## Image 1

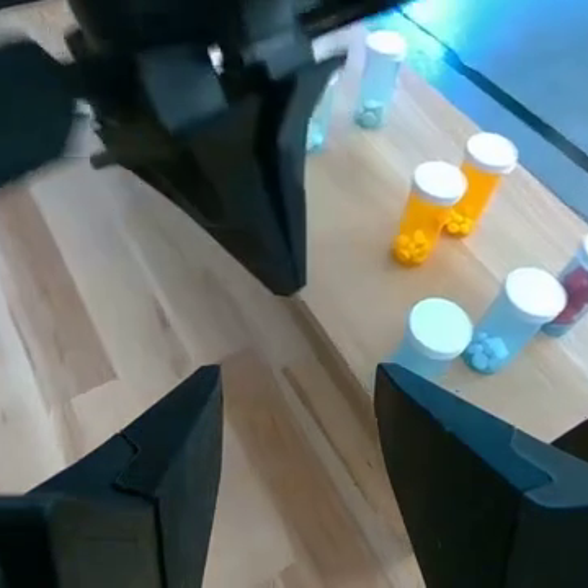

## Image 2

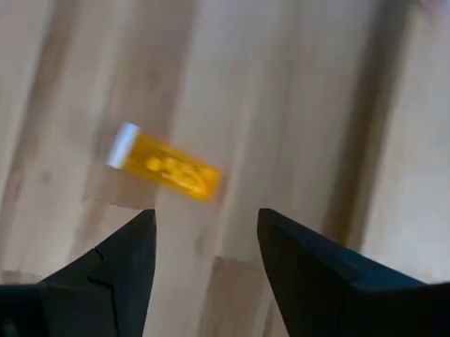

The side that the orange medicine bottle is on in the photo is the left.
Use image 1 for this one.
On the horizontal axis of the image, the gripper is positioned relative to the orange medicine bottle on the left.
